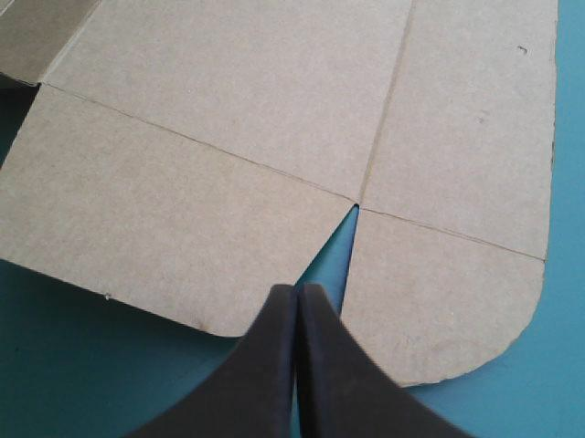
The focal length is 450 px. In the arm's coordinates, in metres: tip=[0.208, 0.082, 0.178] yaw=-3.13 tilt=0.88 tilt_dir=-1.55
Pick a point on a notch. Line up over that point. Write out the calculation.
Notch: pixel (334, 246)
Going straight down, the gripper lands at: (293, 374)
Gap right in the picture ≈ 0.020 m
Gap up in the picture ≈ 0.063 m
Picture right, in the arm's axes = (cos(yaw), sin(yaw)) = (cos(-3.13), sin(-3.13)) = (-1.000, -0.012)
Picture up, in the arm's axes = (-sin(yaw), cos(yaw)) = (0.012, -1.000)
Move = gap right × picture right + gap up × picture up = 0.020 × (-1.000, -0.012) + 0.063 × (0.012, -1.000) = (-0.019, -0.063) m
Target = tip + move = (0.208, 0.082) + (-0.019, -0.063) = (0.189, 0.019) m
Distance to move = √((-0.019)² + (-0.063)²) = 0.066 m
Lined up before moving (within 0.02 m)? 0.066 ≥ 0.02, so no
